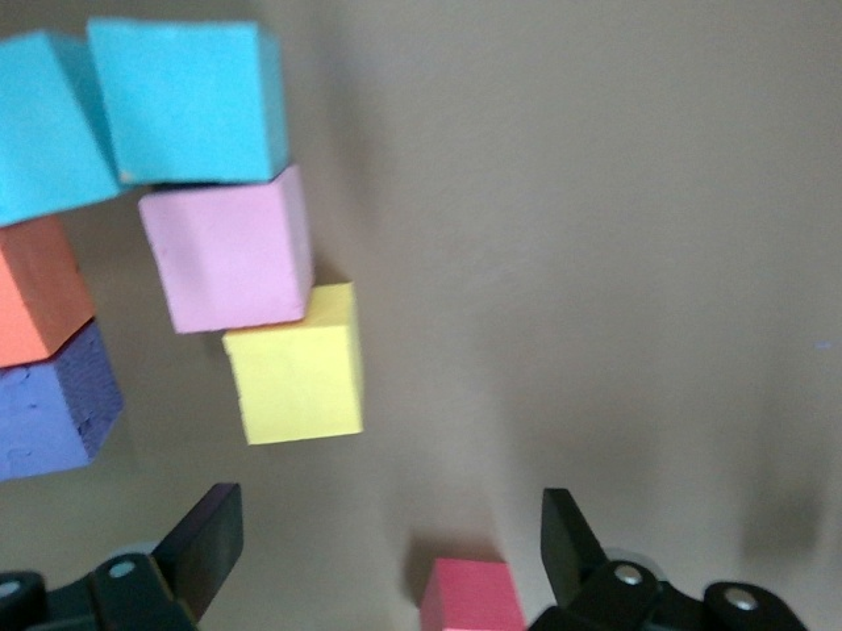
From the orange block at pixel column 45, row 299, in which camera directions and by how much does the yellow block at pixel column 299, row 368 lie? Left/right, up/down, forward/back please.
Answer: Right by 4.7 in / down by 1.3 in / forward by 0.3 in.
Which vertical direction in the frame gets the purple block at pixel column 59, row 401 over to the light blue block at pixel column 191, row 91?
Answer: Up.
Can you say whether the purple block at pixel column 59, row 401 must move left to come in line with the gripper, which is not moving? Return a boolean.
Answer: False
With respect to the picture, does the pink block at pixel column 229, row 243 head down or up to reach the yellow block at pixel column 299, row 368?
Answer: Down.
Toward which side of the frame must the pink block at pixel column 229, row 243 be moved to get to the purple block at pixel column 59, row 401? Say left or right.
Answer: Left.
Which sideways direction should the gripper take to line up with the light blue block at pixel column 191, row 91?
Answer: Left.
